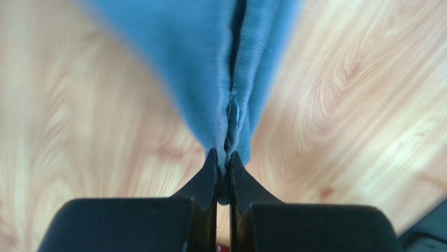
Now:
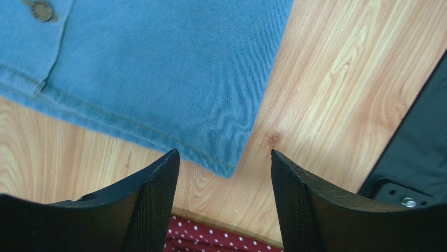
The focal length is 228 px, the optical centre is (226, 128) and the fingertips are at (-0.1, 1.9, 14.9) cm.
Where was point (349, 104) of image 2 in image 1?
[410, 170]
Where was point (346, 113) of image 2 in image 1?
[405, 177]
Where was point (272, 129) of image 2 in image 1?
[327, 185]
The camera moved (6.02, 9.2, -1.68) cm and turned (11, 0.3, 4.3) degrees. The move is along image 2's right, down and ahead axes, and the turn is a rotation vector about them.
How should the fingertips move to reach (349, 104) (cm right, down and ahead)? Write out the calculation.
Match in image 1: (410, 170)
Lens distortion: small
Corrected for the turn = (410, 170) rotated by (-11, -0.3, -4.3) degrees = (422, 202)
Parallax in y = 202 - 104 = 98 px
Pixels from centre = 202 - 128 = 74 px
Depth = (focal length * move down - pixels from centre * move ahead) / parallax = (228 * 9.2 - 74 * (-1.68)) / 98 = (2097.6 - (-124.32)) / 98 = 2221.92 / 98 = 22.7 cm
Right of the camera = (x - centre x) * depth / focal length = (349 - 226) * 22.7 / 228 = 12.2 cm
Down from the camera = (y - centre y) * depth / focal length = (104 - 128) * 22.7 / 228 = -2.4 cm
Offset = (right, down, depth) - fingertips = (12.2, -2.4, 22.7) - (-0.1, 1.9, 14.9) = (12.3, -4.3, 7.8) cm
Is that point where the fingertips would close? no
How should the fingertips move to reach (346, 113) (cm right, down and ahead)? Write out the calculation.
Match in image 1: (405, 177)
Lens distortion: small
Corrected for the turn = (405, 177) rotated by (-11, -0.3, -4.3) degrees = (418, 210)
Parallax in y = 210 - 113 = 97 px
Pixels from centre = 210 - 128 = 82 px
Depth = (focal length * move down - pixels from centre * move ahead) / parallax = (228 * 9.2 - 82 * (-1.68)) / 97 = (2097.6 - (-137.76)) / 97 = 2235.36 / 97 = 23.0 cm
Right of the camera = (x - centre x) * depth / focal length = (346 - 226) * 23.0 / 228 = 12.1 cm
Down from the camera = (y - centre y) * depth / focal length = (113 - 128) * 23.0 / 228 = -1.5 cm
Offset = (right, down, depth) - fingertips = (12.1, -1.5, 23.0) - (-0.1, 1.9, 14.9) = (12.2, -3.4, 8.1) cm
Is that point where the fingertips would close? no
